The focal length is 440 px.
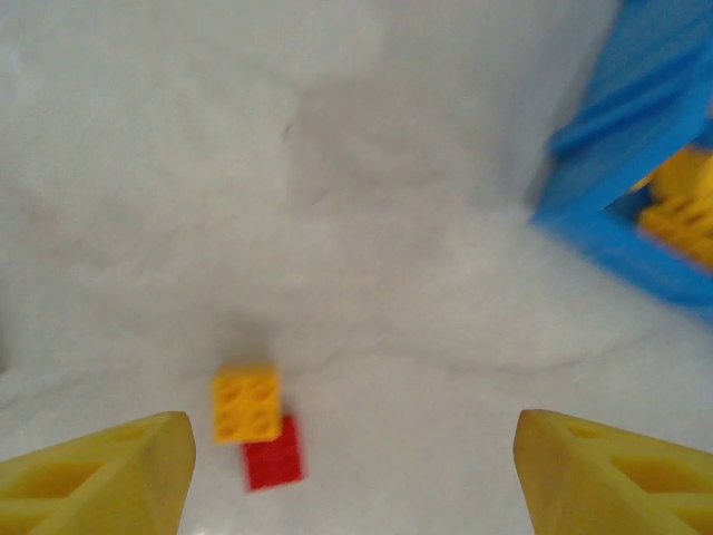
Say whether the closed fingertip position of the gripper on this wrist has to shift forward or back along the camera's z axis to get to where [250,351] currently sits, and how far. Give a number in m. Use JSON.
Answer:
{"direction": "forward", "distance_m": 0.160}

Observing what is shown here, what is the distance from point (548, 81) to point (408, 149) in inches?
4.53

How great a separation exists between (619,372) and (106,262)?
0.335 metres

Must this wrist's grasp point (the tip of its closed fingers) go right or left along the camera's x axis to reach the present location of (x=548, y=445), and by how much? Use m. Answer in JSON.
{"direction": "right", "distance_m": 0.035}

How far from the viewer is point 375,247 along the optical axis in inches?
10.63

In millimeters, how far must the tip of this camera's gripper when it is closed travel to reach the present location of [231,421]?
140

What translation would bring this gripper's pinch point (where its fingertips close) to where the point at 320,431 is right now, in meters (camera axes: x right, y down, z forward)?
(-0.019, 0.061, 0.166)

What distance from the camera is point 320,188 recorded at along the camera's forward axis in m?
0.265

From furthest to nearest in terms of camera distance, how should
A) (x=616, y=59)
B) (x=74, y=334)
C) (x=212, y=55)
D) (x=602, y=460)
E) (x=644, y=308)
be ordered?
(x=644, y=308) > (x=616, y=59) > (x=212, y=55) > (x=74, y=334) > (x=602, y=460)

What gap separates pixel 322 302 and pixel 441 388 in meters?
0.093

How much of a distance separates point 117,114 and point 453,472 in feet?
0.960

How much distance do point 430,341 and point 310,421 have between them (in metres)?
0.088

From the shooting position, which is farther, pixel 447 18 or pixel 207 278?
pixel 447 18

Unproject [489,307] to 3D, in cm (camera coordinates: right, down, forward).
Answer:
(9.0, 2.5, 28.3)

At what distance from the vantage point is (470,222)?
0.283 metres

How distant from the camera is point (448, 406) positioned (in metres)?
0.275

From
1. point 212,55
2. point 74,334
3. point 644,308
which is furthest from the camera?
point 644,308

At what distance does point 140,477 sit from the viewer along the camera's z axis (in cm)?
7.1

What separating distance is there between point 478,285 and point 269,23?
0.208 m

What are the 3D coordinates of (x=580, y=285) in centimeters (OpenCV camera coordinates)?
(15.7, 1.2, 29.6)

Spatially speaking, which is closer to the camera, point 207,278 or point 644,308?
point 207,278

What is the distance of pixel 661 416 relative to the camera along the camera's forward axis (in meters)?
0.304

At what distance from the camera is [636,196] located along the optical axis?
0.971ft

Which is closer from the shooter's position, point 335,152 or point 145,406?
point 145,406

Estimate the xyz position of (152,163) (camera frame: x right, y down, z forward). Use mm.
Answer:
(-112, -60, 247)

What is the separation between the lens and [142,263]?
244mm

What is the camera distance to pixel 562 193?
10.03 inches
